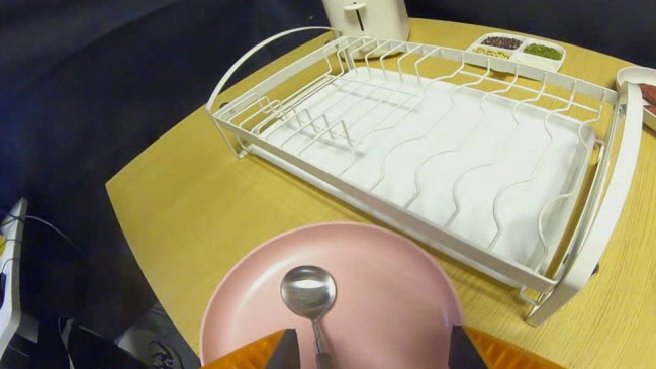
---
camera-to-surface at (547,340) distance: 6 inches.
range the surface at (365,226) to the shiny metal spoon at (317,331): 4 inches.
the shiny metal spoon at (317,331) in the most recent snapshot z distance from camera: 8 inches.
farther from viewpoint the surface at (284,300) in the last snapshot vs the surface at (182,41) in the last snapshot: The surface at (182,41) in the last snapshot.
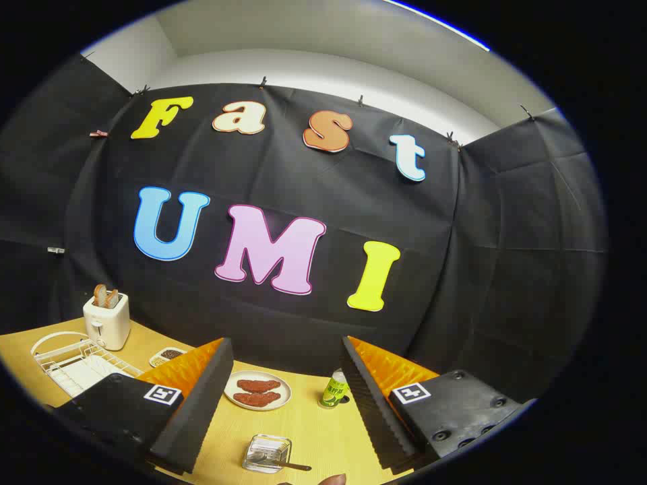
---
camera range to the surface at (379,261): 32 inches.
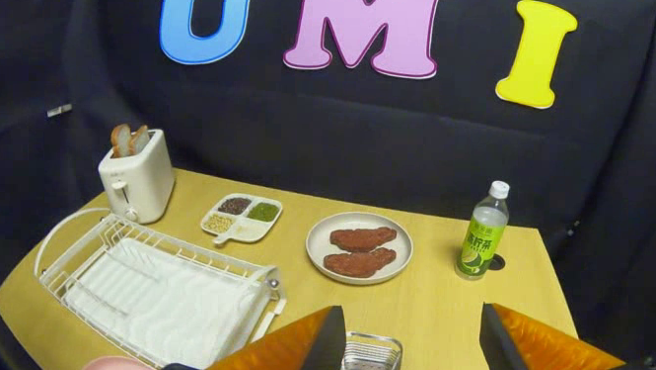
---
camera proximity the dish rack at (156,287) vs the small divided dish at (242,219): The dish rack.
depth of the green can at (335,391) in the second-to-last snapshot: 18 inches.
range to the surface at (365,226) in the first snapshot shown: 10 inches.
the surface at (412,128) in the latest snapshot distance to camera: 28 inches.
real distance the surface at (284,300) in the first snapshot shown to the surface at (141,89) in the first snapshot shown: 34 inches.
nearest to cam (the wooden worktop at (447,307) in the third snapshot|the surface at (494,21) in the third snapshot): The wooden worktop at (447,307) in the third snapshot.
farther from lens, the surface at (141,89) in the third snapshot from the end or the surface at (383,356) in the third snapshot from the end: The surface at (141,89) in the third snapshot from the end.
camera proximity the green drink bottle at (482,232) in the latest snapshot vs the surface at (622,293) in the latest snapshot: The green drink bottle at (482,232) in the latest snapshot.
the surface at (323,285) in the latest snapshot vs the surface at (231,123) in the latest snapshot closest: The surface at (323,285) in the latest snapshot.
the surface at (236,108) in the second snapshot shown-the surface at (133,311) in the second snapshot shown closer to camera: The surface at (133,311) in the second snapshot shown.
